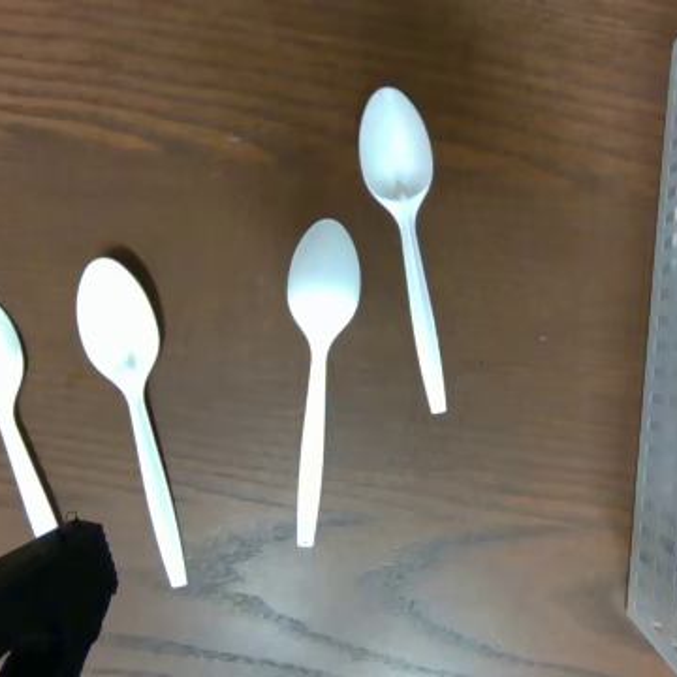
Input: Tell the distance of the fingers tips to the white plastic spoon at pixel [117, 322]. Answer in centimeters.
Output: About 25.3 cm from the white plastic spoon at pixel [117, 322].
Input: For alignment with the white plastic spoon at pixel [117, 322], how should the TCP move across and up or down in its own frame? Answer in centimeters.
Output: To line the gripper up with the white plastic spoon at pixel [117, 322] in its own frame, it should move 13.5 cm left and 5.4 cm down.
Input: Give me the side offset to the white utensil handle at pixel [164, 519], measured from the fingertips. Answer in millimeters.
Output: Just about 113 mm left.
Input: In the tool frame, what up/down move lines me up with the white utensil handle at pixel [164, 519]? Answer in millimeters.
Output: The up/down move of the end effector in its own frame that lines it up with the white utensil handle at pixel [164, 519] is 146 mm down.
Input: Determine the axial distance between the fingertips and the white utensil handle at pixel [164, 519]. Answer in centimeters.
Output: The white utensil handle at pixel [164, 519]: 16.6 cm.
